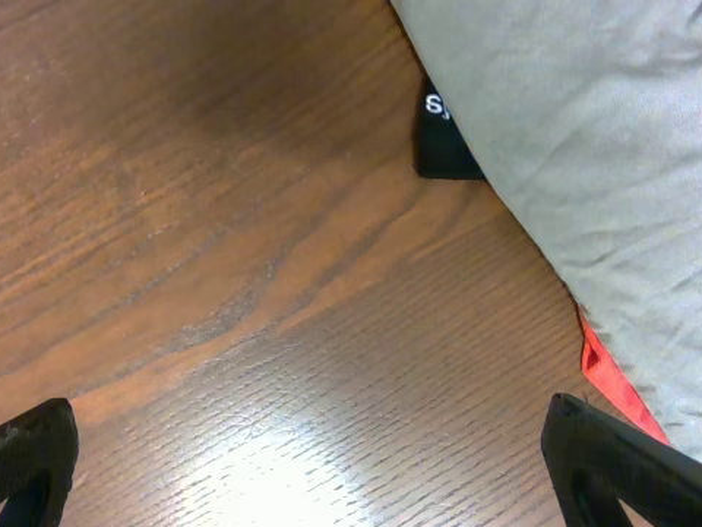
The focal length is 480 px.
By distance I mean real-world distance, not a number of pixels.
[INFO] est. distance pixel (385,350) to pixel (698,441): 6.2 inches
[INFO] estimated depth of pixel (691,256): 9.0 inches
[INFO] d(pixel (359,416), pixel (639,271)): 5.8 inches
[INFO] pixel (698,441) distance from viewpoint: 9.7 inches
